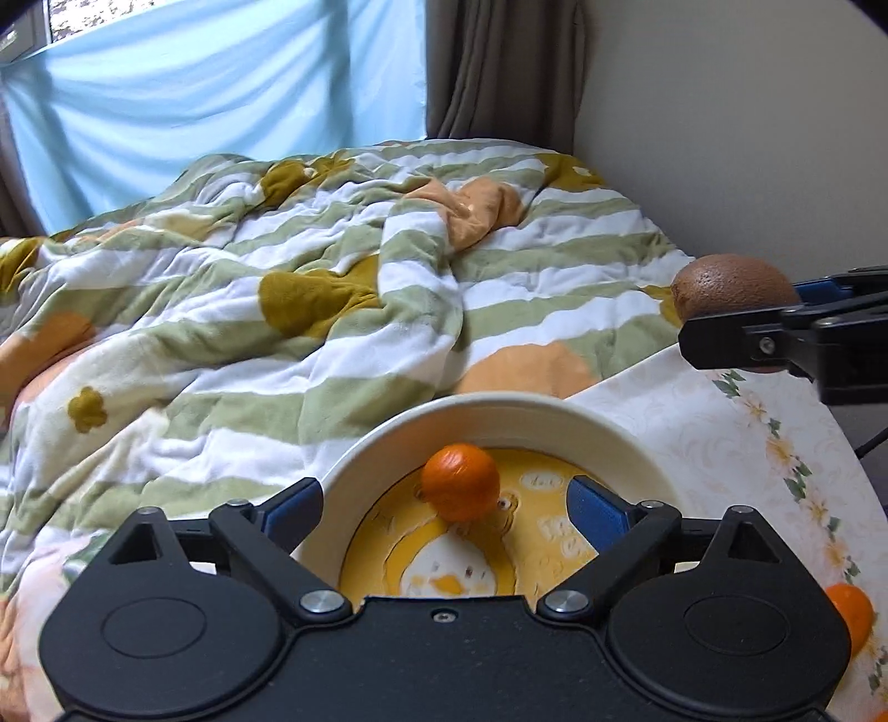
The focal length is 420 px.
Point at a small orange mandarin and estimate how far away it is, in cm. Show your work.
Location: (460, 477)
Edge pixels: (420, 485), (499, 480)
Apparent span = sqrt((499 - 420)^2 + (485 - 480)^2) = 79 px
Real span ≈ 3.6 cm
Depth = focal length * real span / apparent span = 420 * 3.6 / 79 = 19.1 cm
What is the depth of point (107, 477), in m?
0.38
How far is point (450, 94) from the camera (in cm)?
98.5
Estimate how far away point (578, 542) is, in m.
0.19
